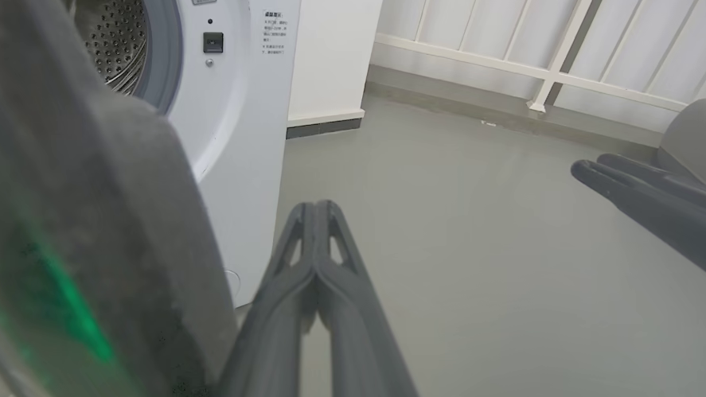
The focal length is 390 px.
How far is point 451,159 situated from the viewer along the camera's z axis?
133.2cm

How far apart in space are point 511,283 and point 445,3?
1184mm

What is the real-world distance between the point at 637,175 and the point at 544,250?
828 millimetres

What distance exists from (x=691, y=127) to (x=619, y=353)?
0.908m

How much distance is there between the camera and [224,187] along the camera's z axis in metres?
0.507

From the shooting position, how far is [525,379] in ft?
2.254

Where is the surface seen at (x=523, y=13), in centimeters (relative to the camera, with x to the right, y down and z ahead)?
(64.1, -69.8, 147.3)

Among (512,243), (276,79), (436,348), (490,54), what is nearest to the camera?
(276,79)

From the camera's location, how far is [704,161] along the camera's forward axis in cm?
115.3

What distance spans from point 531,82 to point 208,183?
155.8 centimetres

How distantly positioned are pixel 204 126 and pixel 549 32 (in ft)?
4.858

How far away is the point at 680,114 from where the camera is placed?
1.318 m

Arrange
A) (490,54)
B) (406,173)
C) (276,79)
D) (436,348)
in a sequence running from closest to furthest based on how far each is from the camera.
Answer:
(276,79) → (436,348) → (406,173) → (490,54)

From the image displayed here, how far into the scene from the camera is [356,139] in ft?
4.442

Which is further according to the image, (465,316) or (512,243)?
(512,243)

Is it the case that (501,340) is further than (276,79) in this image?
Yes

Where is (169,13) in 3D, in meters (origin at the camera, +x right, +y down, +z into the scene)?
(-0.178, -0.180, 0.363)

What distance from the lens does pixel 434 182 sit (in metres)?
1.190

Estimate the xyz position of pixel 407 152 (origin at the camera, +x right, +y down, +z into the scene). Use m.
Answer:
(0.180, -0.156, 1.332)

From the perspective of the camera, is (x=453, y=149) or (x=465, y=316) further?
(x=453, y=149)

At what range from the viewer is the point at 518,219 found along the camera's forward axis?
108.1 cm

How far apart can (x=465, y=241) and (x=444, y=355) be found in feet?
1.106

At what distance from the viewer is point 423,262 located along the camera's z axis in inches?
34.58
